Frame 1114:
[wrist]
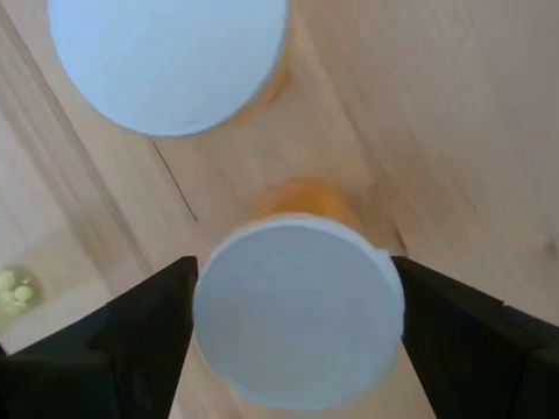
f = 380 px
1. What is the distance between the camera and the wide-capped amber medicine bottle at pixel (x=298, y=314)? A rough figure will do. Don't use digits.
eight centimetres
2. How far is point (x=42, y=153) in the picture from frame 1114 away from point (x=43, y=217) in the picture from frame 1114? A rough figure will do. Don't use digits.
three centimetres
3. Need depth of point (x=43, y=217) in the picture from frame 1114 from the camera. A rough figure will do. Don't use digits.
fifteen centimetres
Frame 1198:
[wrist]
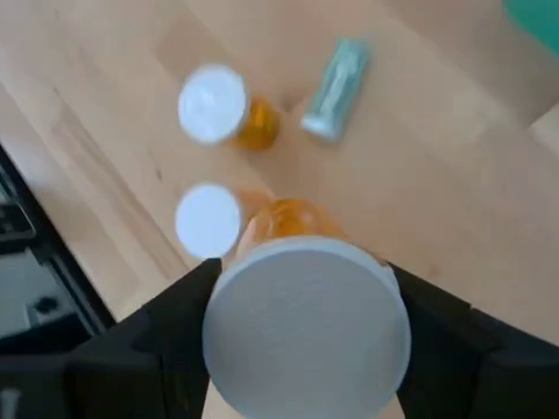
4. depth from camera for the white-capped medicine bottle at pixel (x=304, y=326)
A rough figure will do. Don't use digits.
eight centimetres
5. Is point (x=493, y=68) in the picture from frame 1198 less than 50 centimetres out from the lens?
yes
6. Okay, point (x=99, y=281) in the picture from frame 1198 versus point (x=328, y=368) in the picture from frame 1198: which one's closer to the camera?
point (x=328, y=368) in the picture from frame 1198
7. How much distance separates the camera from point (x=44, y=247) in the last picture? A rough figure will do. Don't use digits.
thirty-five centimetres
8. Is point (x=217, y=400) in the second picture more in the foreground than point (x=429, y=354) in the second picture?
no
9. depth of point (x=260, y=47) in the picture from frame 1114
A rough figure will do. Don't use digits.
seven centimetres
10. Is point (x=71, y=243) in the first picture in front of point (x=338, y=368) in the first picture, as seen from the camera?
no
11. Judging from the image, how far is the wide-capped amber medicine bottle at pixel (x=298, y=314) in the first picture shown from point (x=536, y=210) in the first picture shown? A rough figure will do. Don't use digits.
ten centimetres
